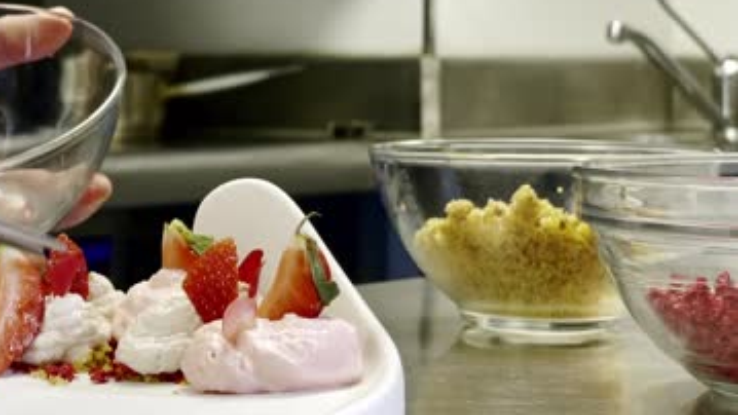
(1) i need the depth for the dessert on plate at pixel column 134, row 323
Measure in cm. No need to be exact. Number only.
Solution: 98
